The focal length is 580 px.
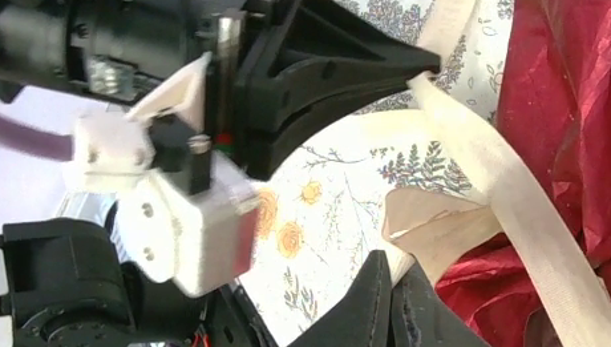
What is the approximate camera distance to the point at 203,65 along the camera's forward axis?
217 millimetres

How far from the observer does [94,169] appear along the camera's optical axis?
18.5 centimetres

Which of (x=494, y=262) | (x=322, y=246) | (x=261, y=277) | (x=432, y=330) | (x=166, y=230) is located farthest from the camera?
(x=261, y=277)

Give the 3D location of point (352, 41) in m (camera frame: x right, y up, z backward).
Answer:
(0.024, 0.063, -0.279)

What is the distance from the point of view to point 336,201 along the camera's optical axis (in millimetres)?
399

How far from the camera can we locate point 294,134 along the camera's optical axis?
0.249 metres

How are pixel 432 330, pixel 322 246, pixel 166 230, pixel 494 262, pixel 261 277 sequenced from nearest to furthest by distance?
pixel 432 330, pixel 166 230, pixel 494 262, pixel 322 246, pixel 261 277

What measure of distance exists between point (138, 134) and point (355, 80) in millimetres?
109

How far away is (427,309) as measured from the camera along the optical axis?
99 mm

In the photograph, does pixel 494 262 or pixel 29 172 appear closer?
pixel 494 262

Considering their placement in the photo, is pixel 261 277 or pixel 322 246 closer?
pixel 322 246

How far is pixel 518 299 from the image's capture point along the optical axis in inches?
8.96

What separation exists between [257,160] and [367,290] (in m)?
0.134

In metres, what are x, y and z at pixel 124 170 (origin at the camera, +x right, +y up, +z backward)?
(-0.054, 0.001, -0.187)

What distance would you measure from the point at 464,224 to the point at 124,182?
0.431ft

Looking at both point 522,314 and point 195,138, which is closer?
point 195,138

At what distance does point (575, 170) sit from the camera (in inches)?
7.77

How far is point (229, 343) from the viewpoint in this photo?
0.446 meters

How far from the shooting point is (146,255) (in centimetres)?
20.2

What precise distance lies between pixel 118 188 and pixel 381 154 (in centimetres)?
21.3

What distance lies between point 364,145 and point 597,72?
0.719 ft

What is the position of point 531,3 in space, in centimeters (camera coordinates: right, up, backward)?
(10.5, 7.9, -25.5)

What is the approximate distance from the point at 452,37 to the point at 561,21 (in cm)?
15.9
